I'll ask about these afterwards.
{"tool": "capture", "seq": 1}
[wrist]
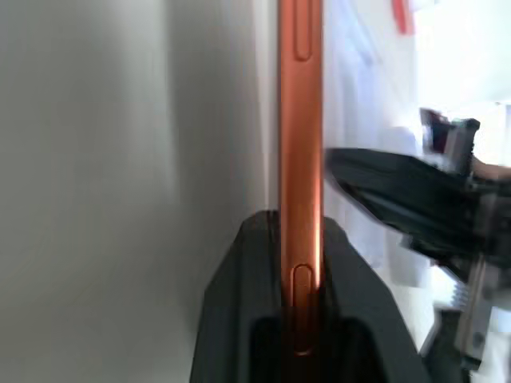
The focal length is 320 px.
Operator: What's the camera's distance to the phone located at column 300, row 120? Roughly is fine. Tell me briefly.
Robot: It's 0.07 m away.
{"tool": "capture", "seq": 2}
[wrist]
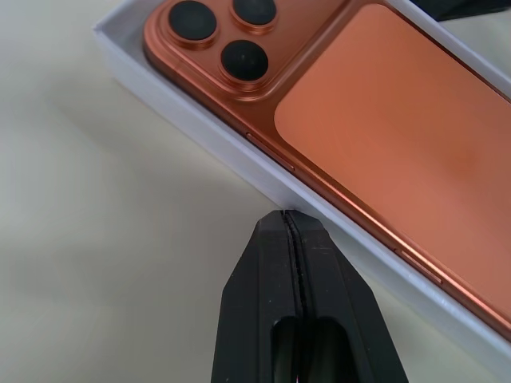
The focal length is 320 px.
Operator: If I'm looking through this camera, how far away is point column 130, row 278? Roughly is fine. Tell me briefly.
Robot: Close to 0.09 m.
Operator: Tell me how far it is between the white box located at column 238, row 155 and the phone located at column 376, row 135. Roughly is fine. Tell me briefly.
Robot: My estimate is 0.04 m.
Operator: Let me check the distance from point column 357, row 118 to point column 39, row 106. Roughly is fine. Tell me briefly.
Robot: Estimated: 0.10 m.
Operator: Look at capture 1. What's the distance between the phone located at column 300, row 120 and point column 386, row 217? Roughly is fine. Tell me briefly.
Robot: approx 0.09 m
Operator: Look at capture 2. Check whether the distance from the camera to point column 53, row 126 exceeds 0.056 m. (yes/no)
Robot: yes
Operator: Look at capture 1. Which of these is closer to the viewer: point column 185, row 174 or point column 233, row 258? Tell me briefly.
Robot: Pretty sure it's point column 233, row 258.
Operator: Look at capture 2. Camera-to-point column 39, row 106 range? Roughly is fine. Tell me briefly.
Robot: Somewhere near 0.10 m.
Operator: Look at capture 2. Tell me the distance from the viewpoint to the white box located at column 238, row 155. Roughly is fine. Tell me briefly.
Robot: Roughly 0.09 m from the viewpoint.
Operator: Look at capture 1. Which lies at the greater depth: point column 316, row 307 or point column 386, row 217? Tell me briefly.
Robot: Point column 386, row 217 is deeper.
